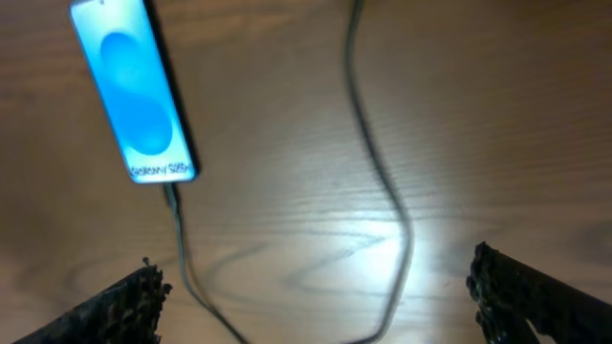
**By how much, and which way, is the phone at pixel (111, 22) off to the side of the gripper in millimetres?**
left 151 mm

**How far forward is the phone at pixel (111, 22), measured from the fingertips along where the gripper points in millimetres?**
193 mm

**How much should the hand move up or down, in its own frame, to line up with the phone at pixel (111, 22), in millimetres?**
up 77 mm

